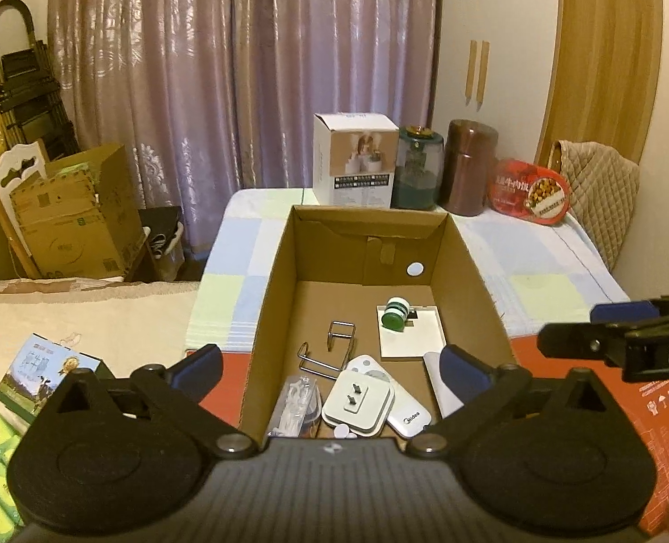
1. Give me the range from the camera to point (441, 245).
44.6 cm
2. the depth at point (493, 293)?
49.3 cm
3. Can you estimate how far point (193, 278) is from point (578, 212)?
163.5 cm
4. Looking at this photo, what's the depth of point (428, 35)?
114.9 cm
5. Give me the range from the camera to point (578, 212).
73.4 cm
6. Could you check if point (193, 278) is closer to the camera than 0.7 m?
no
